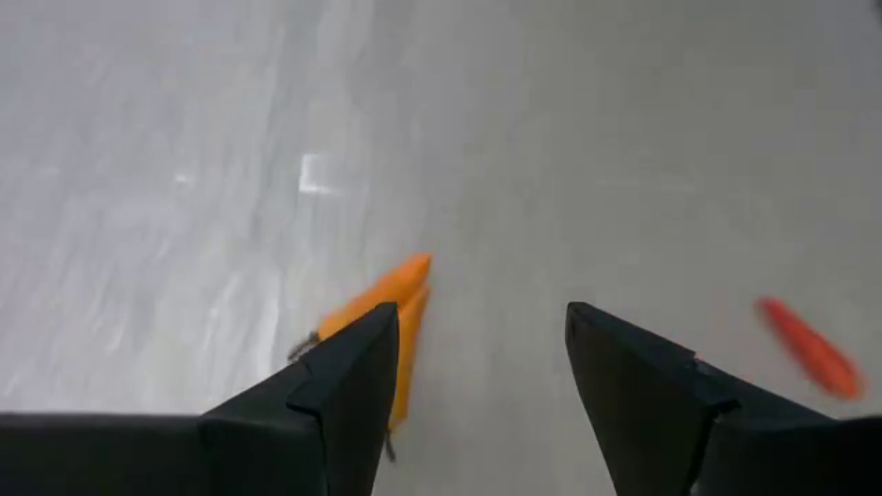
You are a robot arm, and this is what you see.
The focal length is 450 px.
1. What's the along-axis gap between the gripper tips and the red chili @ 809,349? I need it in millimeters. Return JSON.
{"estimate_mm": 84}
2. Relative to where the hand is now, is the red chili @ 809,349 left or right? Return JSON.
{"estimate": "right"}
